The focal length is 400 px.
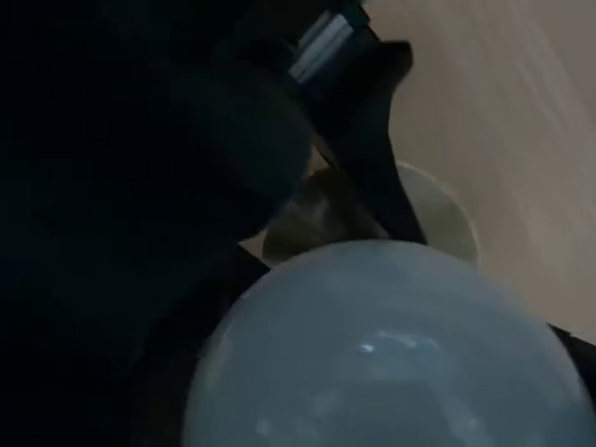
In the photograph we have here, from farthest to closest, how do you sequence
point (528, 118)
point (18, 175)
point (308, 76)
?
point (528, 118) > point (308, 76) > point (18, 175)

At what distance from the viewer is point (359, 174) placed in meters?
0.102

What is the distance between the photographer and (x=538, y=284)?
177mm

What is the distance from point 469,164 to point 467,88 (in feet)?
0.107

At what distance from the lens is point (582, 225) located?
172mm

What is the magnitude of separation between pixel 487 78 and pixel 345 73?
4.32 inches

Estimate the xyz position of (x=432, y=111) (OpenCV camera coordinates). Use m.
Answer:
(0.059, -0.049, 0.178)

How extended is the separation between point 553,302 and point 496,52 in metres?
0.111

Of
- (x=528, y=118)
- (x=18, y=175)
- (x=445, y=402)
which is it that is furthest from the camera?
(x=528, y=118)

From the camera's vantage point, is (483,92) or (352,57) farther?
(483,92)

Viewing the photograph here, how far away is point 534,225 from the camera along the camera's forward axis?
0.175 m

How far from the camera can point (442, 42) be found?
17.4 centimetres

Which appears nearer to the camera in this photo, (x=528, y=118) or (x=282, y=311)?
(x=282, y=311)

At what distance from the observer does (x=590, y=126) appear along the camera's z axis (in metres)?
0.168

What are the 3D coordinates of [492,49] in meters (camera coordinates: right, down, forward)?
(0.083, -0.074, 0.172)

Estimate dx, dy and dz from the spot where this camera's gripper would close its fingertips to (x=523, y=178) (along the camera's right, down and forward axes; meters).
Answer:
(0.088, -0.038, 0.065)

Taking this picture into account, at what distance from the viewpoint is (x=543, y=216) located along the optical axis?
0.572 ft

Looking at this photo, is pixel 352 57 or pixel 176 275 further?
pixel 352 57

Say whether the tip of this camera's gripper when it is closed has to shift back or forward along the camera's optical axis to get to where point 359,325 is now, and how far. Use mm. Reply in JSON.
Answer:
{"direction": "back", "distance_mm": 50}

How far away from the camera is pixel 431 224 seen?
17.6cm

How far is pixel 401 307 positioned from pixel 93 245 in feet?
0.141

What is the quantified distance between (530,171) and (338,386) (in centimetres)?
15.8

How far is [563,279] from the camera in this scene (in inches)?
6.91

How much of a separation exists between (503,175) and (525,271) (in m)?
0.043

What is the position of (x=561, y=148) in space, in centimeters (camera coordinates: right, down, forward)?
(11.1, -3.2, 17.1)

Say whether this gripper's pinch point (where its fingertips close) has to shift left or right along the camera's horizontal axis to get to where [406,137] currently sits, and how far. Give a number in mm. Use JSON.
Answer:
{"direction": "right", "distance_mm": 39}

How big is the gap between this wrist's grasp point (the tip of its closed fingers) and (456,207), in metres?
0.095
